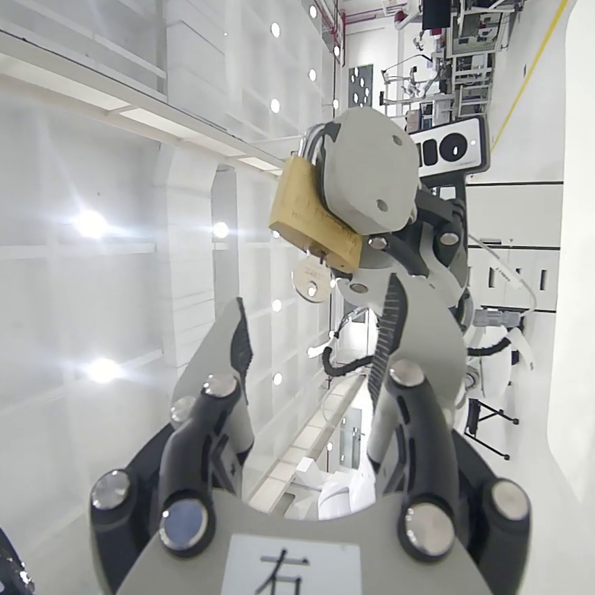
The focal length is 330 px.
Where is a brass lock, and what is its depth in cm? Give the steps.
Position in the image: (311, 209)
Edge pixels: (277, 187), (362, 241)
Size in the image = √((362 - 277)² + (241 - 187)²) = 101 px
Actual size ≈ 4.4 cm
Distance from the camera = focal length · actual size / size in the image = 330 · 4.4 / 101 = 14.4 cm
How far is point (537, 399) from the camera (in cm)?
258.0
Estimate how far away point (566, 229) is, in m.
0.43
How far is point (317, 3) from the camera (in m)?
5.13
